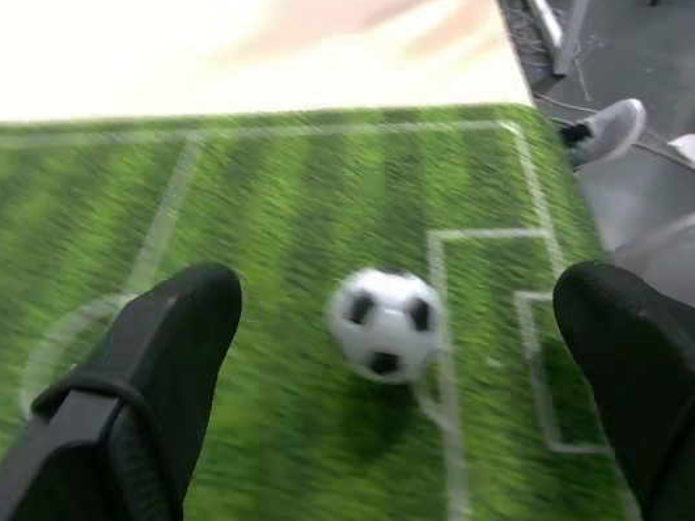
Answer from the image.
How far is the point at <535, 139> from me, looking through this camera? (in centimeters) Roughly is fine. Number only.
17

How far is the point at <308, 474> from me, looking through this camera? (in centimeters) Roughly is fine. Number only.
10

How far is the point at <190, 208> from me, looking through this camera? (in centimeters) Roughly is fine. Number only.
17

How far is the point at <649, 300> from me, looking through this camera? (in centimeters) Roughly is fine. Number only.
8

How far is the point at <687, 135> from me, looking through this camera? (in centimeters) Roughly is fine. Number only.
107

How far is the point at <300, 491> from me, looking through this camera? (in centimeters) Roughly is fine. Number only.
10

